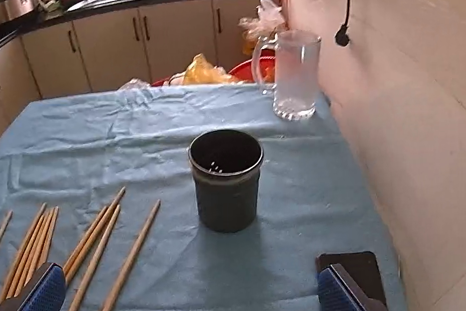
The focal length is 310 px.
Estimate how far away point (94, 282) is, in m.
0.328
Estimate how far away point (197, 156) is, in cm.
34.6
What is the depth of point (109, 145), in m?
0.519
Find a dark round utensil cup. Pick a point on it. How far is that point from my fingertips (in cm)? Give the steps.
Where the fingertips would meet: at (193, 261), depth: about 12.9 cm
Dark round utensil cup: at (226, 159), depth: about 36.7 cm
Ahead = object depth - fingertip depth = 36.7 - 12.9 = 23.8 cm
Right of the fingertips: about 4.1 cm
Down from the fingertips: about -5.8 cm
Distance = sqrt(ahead^2 + right^2 + down^2) = sqrt(23.8^2 + 4.1^2 + (-5.8)^2) = 24.8 cm
